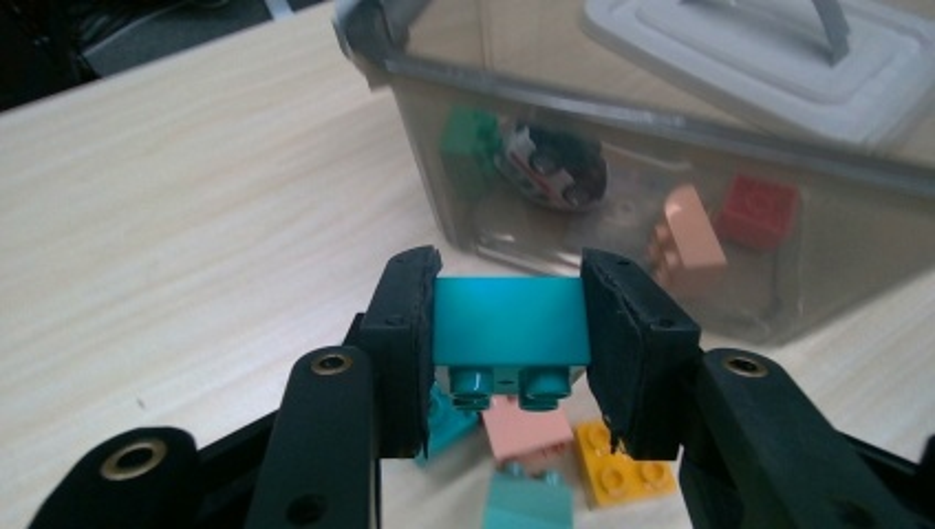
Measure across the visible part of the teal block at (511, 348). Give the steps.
Real span ≈ 2.3 cm
Opposite edges: (511, 278), (511, 393)
Apparent span = 393 − 278 = 115 px
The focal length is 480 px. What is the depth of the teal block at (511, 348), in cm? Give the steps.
Distance = focal length × real span ÷ apparent span = 480 × 2.3 ÷ 115 = 9.6 cm
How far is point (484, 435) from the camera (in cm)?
21.6
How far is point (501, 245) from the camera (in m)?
0.259
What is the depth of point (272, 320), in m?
0.254
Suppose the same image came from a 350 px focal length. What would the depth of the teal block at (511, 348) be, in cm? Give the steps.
Distance = focal length × real span ÷ apparent span = 350 × 2.3 ÷ 115 = 7.0 cm
